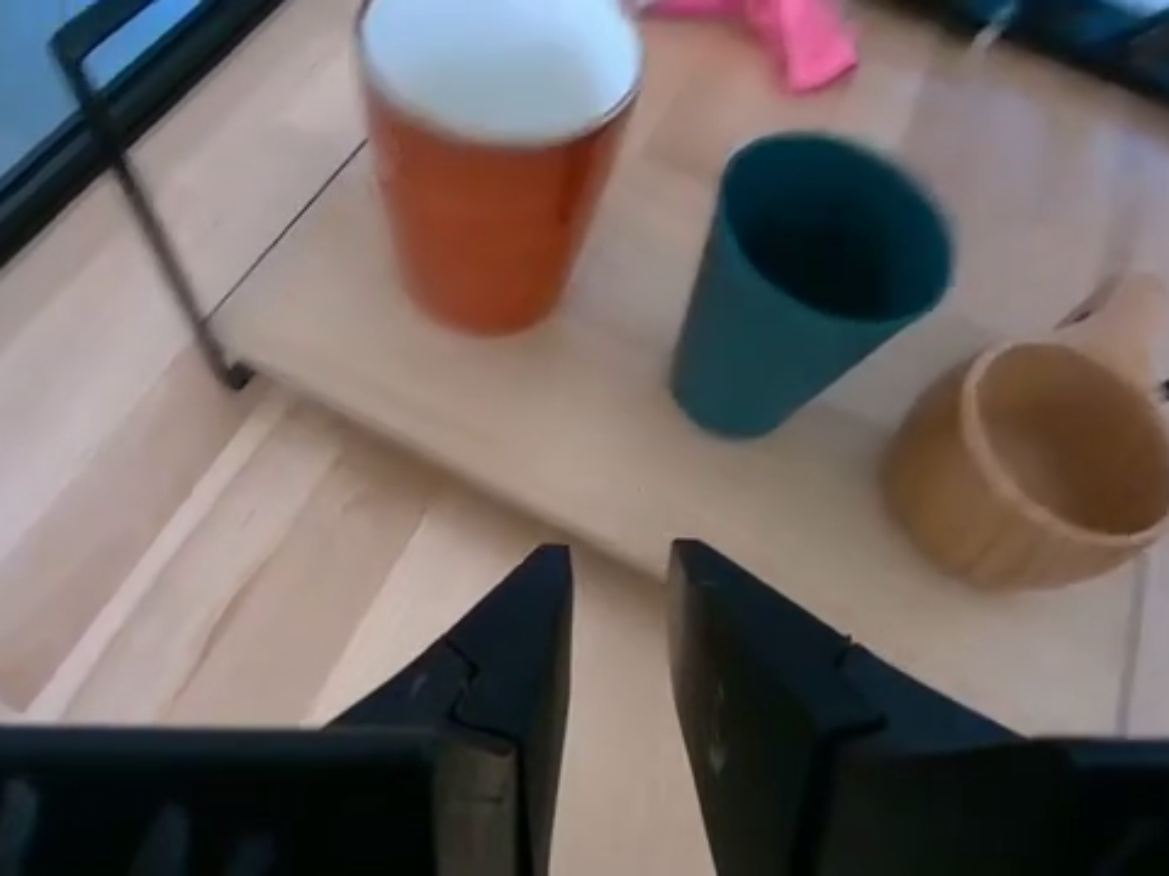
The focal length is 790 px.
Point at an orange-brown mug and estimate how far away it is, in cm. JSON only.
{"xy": [495, 159], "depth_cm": 24.1}
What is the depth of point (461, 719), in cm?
6.1
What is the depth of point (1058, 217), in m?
0.492
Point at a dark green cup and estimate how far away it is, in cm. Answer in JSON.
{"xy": [812, 281], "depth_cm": 31.8}
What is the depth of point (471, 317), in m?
0.331
